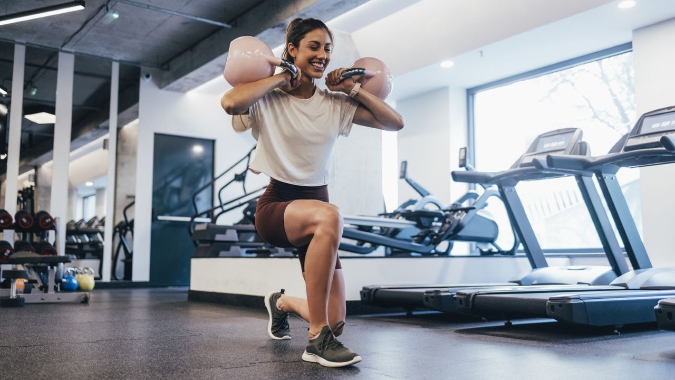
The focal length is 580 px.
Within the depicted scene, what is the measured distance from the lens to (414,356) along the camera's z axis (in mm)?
2150

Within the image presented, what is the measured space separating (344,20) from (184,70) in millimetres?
2684

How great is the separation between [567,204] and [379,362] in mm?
5613

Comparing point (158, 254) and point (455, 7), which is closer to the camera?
point (455, 7)

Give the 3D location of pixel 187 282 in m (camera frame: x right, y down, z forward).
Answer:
(-2.18, 1.34, 8.52)

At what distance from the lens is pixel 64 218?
7711 millimetres

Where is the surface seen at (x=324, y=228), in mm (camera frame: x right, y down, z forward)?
(-42, 125, 1911)

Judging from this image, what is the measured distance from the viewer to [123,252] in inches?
322

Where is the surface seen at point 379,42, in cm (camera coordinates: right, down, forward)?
(51, -178, 704)

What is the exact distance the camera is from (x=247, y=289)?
4.66m

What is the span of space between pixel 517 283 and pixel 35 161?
20.9ft

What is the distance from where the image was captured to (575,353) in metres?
2.21

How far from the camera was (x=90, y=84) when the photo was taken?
817cm

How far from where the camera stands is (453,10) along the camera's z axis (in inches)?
244

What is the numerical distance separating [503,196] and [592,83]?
323 centimetres

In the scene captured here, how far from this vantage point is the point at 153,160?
828cm

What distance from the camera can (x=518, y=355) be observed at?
2172 mm

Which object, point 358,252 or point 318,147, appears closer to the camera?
point 318,147

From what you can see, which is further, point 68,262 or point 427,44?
point 427,44

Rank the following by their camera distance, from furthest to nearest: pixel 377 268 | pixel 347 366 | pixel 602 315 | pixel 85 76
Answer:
1. pixel 85 76
2. pixel 377 268
3. pixel 602 315
4. pixel 347 366

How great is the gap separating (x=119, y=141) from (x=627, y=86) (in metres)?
6.53

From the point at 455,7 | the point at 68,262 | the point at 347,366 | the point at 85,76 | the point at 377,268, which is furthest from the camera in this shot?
the point at 85,76

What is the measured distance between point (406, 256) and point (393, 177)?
466cm
